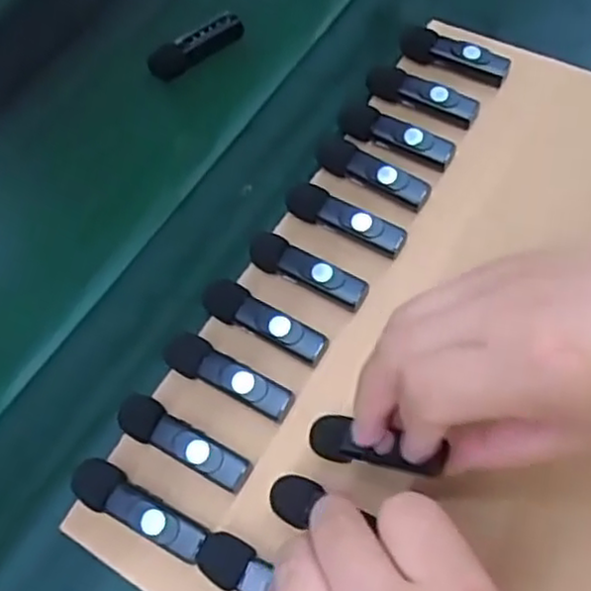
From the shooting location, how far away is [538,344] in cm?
22.1

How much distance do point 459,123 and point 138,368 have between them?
21.4 centimetres

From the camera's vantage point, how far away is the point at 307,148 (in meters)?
0.391

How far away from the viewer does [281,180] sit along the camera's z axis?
14.98 inches

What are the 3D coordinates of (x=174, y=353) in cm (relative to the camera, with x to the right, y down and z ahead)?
(-5.6, 2.7, 33.0)

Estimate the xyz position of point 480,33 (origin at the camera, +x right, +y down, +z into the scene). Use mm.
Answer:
(112, -159, 418)

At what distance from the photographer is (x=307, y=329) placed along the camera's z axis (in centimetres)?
32.9

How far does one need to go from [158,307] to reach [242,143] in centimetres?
11.6

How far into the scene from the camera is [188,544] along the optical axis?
29.3 centimetres

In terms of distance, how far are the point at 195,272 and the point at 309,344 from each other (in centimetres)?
8.2

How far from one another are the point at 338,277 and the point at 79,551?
0.167 m

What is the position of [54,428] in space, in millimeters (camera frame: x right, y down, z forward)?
(-112, 62, 334)

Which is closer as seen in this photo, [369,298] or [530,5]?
[369,298]

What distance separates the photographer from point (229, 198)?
393 millimetres

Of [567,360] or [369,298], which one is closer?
[567,360]

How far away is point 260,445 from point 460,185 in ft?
0.562

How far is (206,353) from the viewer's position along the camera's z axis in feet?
1.073

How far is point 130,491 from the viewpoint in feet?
0.992

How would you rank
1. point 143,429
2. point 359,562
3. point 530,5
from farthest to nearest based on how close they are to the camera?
point 530,5 > point 143,429 > point 359,562

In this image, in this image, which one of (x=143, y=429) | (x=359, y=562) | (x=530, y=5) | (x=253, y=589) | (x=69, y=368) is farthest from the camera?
(x=530, y=5)

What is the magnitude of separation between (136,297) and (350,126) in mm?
151

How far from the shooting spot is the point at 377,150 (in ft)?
1.252

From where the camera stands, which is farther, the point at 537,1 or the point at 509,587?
the point at 537,1
